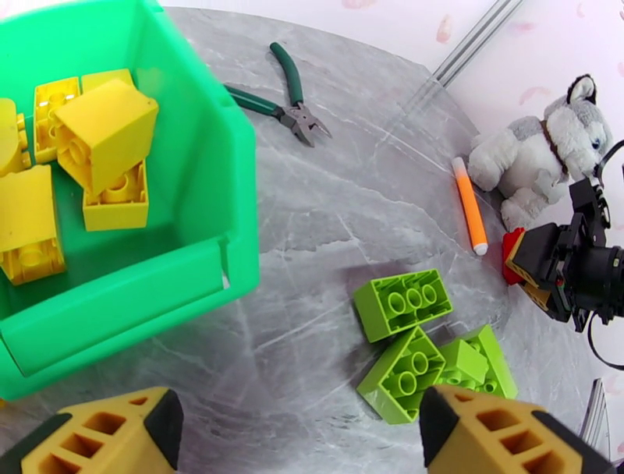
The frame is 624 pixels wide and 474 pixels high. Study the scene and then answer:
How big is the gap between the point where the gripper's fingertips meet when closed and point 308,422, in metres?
0.066

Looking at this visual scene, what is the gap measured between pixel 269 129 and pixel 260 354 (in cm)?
16.2

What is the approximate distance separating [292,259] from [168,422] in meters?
0.120

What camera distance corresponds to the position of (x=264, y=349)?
6.04 inches

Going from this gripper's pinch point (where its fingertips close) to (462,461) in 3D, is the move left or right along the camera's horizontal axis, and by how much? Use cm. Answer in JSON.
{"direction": "right", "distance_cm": 3.7}

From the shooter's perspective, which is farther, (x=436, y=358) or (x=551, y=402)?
(x=551, y=402)

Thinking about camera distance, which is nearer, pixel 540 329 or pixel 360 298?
pixel 360 298

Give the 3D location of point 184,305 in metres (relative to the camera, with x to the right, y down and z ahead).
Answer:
(-0.043, 0.022, 0.112)

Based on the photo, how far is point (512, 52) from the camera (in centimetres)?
44.8

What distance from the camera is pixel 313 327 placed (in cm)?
17.2

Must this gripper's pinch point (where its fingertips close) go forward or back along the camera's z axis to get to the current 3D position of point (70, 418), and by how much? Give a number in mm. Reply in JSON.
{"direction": "back", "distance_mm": 32}

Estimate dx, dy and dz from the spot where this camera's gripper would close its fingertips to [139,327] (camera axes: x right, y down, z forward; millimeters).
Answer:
(-59, -20, 10)

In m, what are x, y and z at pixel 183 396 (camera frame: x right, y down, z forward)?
(-0.052, 0.066, 0.125)

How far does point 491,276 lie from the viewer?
285 mm

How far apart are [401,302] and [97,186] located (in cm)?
16.9

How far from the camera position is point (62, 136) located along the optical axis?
10.5 centimetres

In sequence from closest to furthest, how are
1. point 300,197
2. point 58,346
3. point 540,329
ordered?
point 58,346 → point 300,197 → point 540,329

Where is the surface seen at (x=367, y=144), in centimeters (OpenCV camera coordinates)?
(5.9, -9.1, 28.5)

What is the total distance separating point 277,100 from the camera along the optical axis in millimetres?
256

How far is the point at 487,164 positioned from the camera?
348 millimetres

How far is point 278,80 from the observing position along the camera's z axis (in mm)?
274

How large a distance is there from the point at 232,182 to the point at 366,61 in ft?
1.288

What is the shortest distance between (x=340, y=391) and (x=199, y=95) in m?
0.155

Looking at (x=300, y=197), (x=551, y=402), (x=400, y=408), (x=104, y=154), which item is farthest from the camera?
(x=551, y=402)

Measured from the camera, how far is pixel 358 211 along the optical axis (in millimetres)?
232

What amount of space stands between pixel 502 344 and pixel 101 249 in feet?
1.025

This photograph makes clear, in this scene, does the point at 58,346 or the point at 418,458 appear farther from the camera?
the point at 418,458
